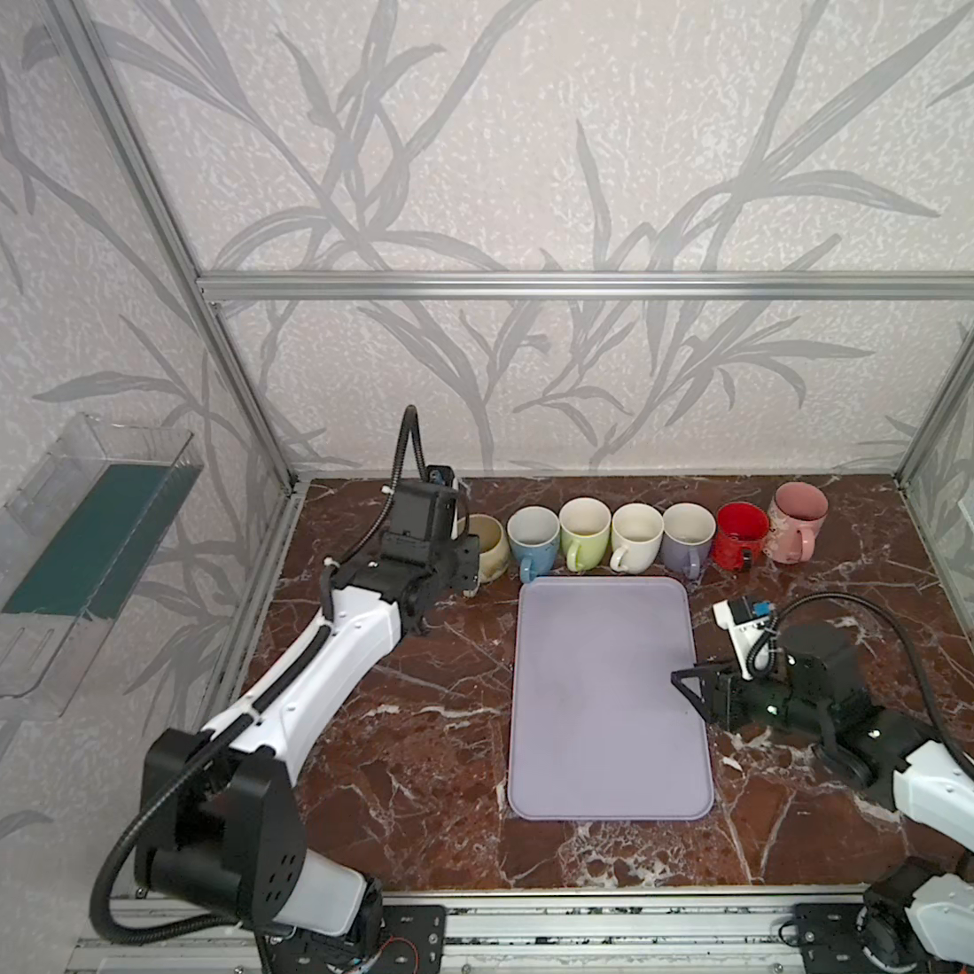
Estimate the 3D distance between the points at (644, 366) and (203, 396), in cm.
71.1
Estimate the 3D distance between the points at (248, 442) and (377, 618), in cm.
75.6
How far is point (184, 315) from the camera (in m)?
0.968
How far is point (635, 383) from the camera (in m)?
1.135
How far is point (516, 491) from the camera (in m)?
1.223
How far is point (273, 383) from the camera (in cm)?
111.6
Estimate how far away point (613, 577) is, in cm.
108.5
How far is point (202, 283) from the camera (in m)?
0.945
